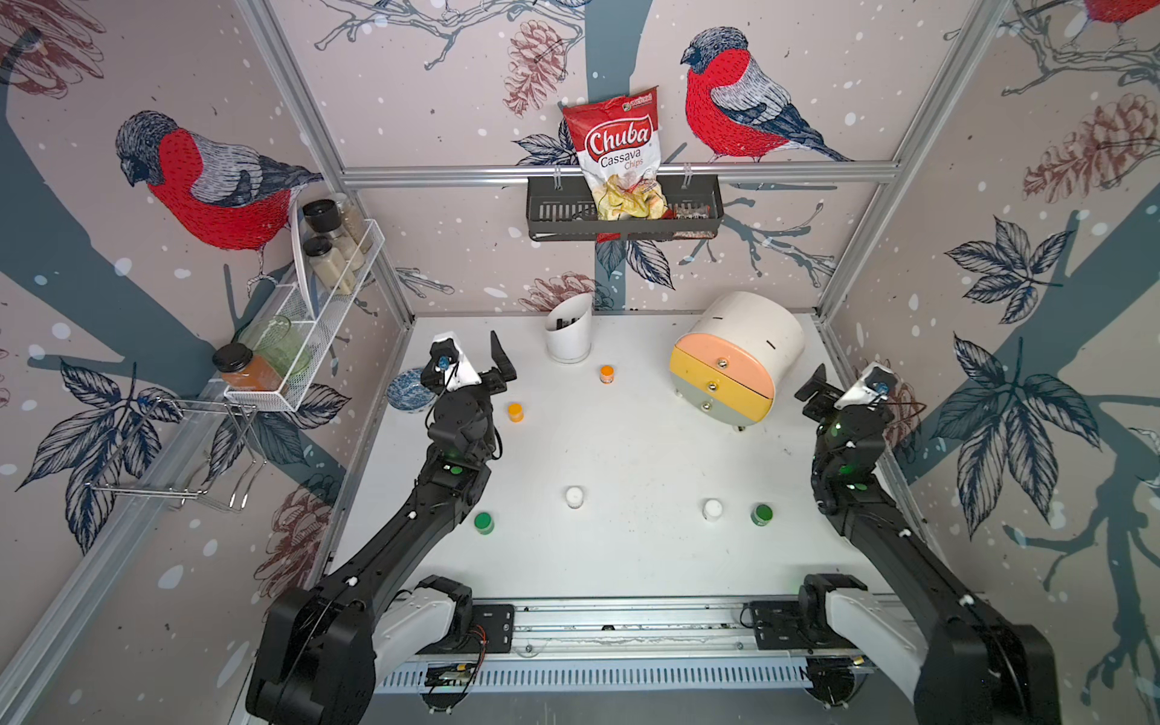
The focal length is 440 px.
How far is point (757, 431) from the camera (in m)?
0.989
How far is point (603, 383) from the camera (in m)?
1.079
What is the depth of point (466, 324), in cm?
121.9
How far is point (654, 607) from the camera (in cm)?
77.8
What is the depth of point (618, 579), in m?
0.802
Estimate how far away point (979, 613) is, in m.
0.430
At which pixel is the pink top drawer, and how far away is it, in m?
(730, 357), 0.852 m
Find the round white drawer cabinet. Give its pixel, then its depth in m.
(729, 367), 0.850 m
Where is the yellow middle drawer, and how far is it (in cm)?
(756, 404), 85.6 cm
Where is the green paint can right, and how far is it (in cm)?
(762, 515), 83.9 cm
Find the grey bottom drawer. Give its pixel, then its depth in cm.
(706, 402), 96.4 cm
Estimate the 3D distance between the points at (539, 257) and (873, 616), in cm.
96.6
